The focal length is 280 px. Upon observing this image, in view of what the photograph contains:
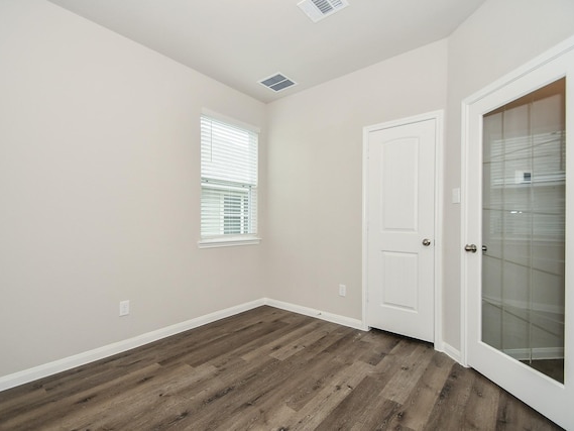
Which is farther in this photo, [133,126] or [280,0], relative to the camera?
[133,126]

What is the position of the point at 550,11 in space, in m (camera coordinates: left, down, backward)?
(-1.54, -1.19, -1.63)

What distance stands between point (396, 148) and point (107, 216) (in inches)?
110

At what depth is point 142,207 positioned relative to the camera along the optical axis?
105 inches

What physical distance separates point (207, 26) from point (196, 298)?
8.73 ft

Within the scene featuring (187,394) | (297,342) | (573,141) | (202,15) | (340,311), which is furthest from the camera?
(340,311)

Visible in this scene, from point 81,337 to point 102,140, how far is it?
1.65 m

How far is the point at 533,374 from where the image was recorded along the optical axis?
172 cm

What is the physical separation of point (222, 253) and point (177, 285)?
65cm

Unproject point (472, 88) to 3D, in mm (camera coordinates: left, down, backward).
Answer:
(-1493, -1022, -2240)

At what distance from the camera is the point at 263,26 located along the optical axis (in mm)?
2398

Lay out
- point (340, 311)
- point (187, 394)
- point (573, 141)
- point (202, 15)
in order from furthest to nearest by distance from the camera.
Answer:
1. point (340, 311)
2. point (202, 15)
3. point (187, 394)
4. point (573, 141)

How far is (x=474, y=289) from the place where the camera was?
220 cm

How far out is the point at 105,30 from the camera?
2.43 meters

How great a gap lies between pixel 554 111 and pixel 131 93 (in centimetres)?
323

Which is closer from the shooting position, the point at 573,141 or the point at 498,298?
the point at 573,141

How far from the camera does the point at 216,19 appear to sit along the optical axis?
91.3 inches

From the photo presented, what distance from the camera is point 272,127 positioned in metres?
3.93

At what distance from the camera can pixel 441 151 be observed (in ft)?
8.40

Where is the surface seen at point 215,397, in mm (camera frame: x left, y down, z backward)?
(480, 1218, -1876)

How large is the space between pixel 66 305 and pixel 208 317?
1.39 m

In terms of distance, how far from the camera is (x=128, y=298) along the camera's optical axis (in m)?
2.58

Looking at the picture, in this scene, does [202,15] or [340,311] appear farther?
[340,311]
